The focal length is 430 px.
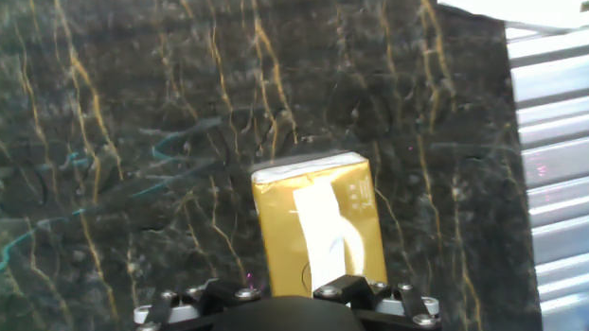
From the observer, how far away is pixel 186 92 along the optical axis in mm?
354

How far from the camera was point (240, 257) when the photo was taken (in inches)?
14.83

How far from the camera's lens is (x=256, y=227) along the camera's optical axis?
0.376m

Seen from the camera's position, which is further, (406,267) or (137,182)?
(406,267)

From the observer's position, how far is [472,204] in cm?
40.2

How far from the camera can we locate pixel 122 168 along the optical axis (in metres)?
0.354

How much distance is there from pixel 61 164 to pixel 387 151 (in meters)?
0.275

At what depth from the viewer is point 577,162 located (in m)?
0.416

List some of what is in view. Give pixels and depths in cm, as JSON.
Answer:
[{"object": "napkin", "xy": [319, 224], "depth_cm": 28.4}]

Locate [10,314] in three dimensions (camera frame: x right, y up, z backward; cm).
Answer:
(-23.5, -12.4, -35.5)

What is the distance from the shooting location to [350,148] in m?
0.379

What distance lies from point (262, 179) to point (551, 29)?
30.4 cm

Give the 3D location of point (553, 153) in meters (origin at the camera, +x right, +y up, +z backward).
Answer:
(0.248, 0.011, -0.411)

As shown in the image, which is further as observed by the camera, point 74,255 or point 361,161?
point 74,255

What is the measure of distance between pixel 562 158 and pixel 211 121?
0.334 meters

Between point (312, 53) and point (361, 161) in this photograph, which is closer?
point (361, 161)

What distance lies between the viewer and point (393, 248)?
0.396 meters

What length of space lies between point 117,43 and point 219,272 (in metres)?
0.208
